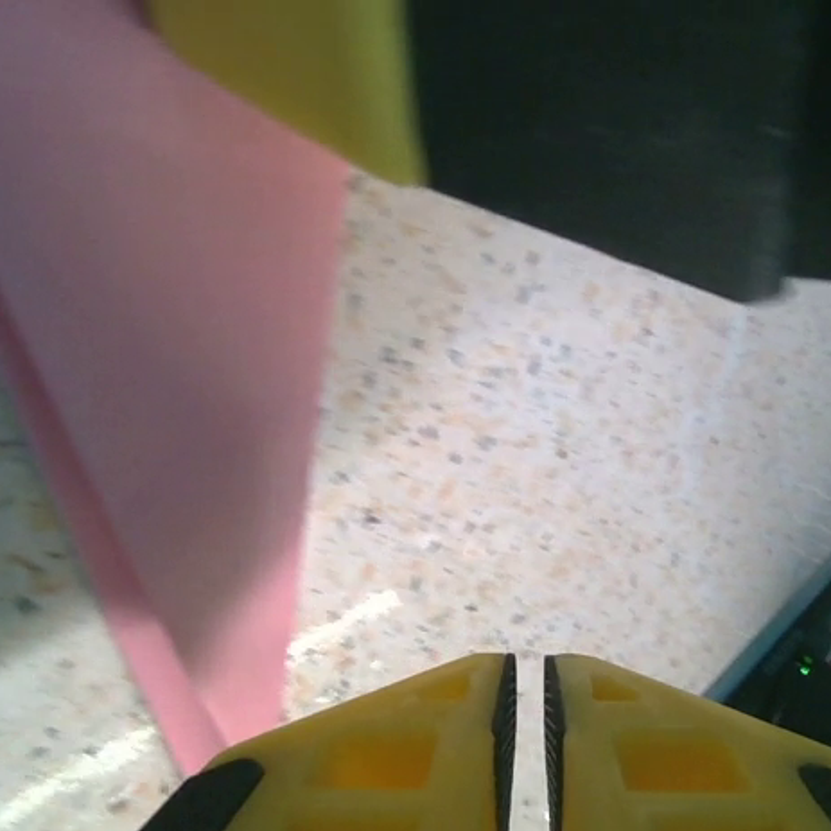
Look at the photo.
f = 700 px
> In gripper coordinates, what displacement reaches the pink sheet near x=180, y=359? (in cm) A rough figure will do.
5 centimetres left, 4 centimetres up, 2 centimetres forward
